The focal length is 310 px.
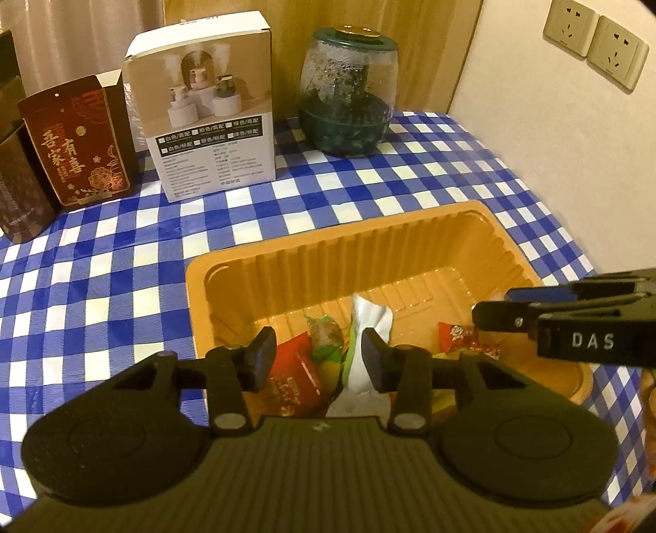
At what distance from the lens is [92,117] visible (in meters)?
0.22

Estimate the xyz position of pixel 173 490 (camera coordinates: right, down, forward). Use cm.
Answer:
(-2.5, 4.0, 3.7)

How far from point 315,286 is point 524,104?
0.46 m

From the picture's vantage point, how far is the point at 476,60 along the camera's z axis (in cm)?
42.5

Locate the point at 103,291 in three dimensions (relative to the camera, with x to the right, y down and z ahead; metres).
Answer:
(-0.212, 0.032, 0.244)

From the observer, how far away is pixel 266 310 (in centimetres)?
24.7

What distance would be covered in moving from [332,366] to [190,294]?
0.11m

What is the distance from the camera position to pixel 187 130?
0.26 m

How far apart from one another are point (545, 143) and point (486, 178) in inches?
5.01

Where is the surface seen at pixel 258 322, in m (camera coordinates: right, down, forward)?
(-0.051, 0.053, 0.248)

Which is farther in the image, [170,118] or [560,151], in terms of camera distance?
[560,151]

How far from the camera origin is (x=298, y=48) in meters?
0.35

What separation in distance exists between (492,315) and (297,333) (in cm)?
15.1

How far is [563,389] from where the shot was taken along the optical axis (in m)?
0.17

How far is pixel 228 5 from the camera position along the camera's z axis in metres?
0.27

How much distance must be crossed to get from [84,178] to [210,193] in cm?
16.3

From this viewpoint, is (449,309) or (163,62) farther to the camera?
(449,309)

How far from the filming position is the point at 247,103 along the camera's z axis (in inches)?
10.33

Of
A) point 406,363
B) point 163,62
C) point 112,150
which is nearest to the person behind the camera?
point 406,363

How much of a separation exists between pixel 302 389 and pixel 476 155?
1.517ft

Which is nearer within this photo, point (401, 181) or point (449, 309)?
point (449, 309)

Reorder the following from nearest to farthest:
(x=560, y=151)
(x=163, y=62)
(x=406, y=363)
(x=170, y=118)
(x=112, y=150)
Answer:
(x=406, y=363)
(x=163, y=62)
(x=170, y=118)
(x=112, y=150)
(x=560, y=151)

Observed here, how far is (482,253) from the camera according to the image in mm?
265
